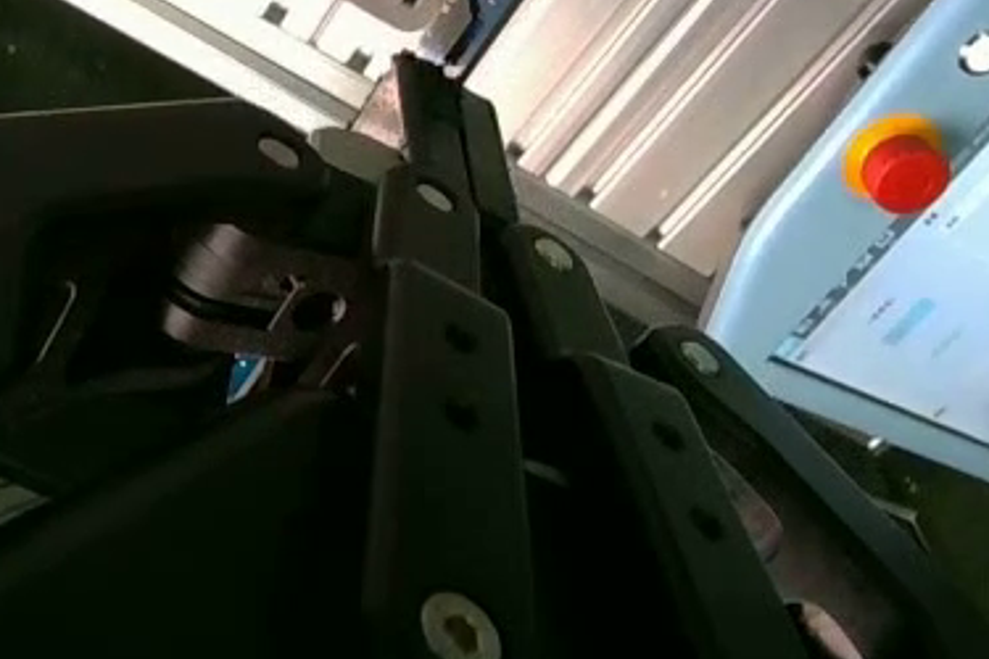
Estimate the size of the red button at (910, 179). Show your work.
Actual size ≈ 3.0 cm
Edges: (875, 144), (933, 202)
Size in the image = √((933 − 875)² + (202 − 144)²) = 82 px
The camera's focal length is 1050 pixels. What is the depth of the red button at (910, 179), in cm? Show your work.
Distance from the camera = focal length × actual size ÷ size in the image = 1050 × 3.0 ÷ 82 = 38.4 cm
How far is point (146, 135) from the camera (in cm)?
10.5
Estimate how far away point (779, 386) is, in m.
0.468
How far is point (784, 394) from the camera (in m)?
0.471
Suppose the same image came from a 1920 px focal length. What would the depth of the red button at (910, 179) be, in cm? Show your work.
Distance from the camera = focal length × actual size ÷ size in the image = 1920 × 3.0 ÷ 82 = 70.2 cm
